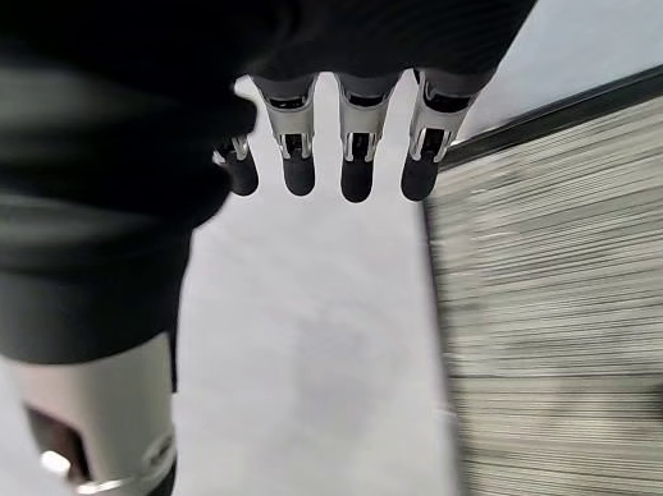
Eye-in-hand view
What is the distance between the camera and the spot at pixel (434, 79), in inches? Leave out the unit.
4.0
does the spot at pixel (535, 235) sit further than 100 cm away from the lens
no
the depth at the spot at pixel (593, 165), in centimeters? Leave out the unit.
62.8
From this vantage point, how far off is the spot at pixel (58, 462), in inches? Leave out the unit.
2.4
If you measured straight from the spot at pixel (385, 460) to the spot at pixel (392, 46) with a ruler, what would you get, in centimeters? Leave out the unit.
42.0
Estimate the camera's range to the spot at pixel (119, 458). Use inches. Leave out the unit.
2.5
